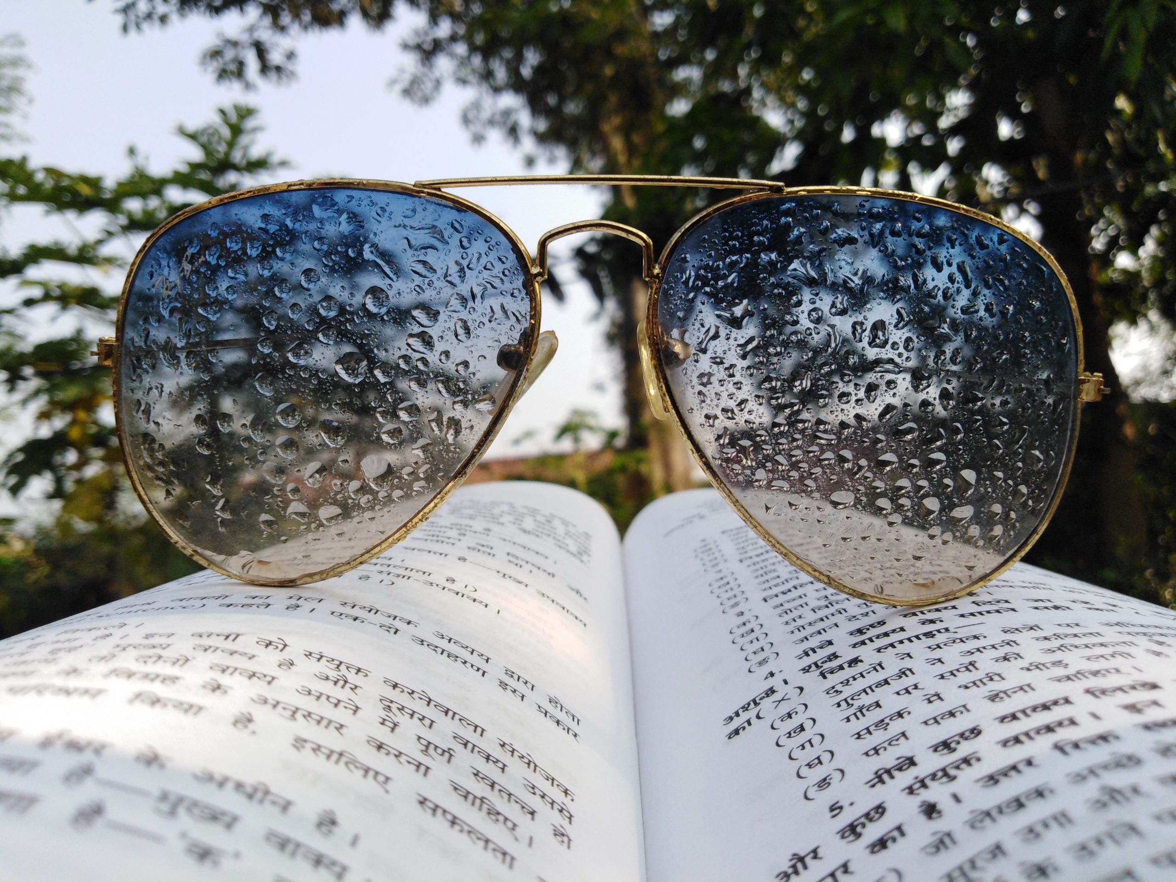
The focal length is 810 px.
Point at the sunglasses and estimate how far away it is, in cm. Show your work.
Position in the image: (738, 345)
Edge pixels: (104, 359), (1099, 387)
Span in pixels = sqrt((1099 - 104)^2 + (387 - 359)^2) = 995 px
Physical span: about 13.7 cm
Distance from the camera = focal length * physical span / span in pixels = 810 * 13.7 / 995 = 11.2 cm
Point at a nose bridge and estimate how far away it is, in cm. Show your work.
Position in the image: (599, 228)
Edge pixels: (539, 240), (653, 246)
Span in pixels = sqrt((653 - 539)^2 + (246 - 240)^2) = 114 px
Physical span: about 1.6 cm
Distance from the camera = focal length * physical span / span in pixels = 810 * 1.6 / 114 = 11.4 cm
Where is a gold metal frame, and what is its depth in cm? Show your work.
Position in the image: (650, 330)
Edge pixels: (121, 316), (1081, 352)
Span in pixels = sqrt((1081 - 121)^2 + (352 - 316)^2) = 961 px
Physical span: about 13.7 cm
Distance from the camera = focal length * physical span / span in pixels = 810 * 13.7 / 961 = 11.5 cm
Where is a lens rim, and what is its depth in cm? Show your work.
Position in the image: (727, 490)
Edge pixels: (670, 240), (1048, 522)
Span in pixels = sqrt((1048 - 670)^2 + (522 - 240)^2) = 472 px
Physical span: about 6.6 cm
Distance from the camera = focal length * physical span / span in pixels = 810 * 6.6 / 472 = 11.3 cm
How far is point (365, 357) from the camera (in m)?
0.111
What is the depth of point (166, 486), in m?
0.113
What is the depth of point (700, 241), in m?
0.113
